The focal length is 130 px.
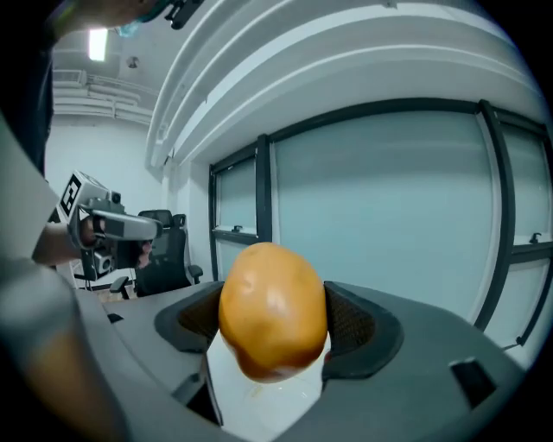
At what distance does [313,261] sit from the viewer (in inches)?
36.07

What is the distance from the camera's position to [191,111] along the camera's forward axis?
792 millimetres

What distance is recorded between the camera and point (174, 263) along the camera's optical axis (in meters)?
0.964

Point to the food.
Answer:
(274, 311)

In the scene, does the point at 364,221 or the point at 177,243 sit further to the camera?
the point at 177,243

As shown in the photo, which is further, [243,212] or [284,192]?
[243,212]

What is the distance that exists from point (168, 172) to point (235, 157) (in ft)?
4.276

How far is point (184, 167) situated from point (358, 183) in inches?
80.77

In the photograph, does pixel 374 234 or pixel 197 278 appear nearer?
pixel 374 234

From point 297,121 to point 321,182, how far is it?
1.652ft

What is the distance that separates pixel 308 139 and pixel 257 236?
879 millimetres

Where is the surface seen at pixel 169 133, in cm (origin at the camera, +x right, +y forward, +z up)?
(-111.3, 99.6, 89.4)

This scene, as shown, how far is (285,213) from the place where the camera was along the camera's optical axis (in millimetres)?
1046

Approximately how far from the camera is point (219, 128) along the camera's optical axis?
98.5 centimetres

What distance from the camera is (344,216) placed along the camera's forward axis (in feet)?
2.551

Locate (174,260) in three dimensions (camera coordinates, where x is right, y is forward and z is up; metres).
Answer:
(-0.907, 0.974, -0.374)

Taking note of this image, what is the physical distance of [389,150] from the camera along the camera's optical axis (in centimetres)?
58.0

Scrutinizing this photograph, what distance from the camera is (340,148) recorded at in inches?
29.73
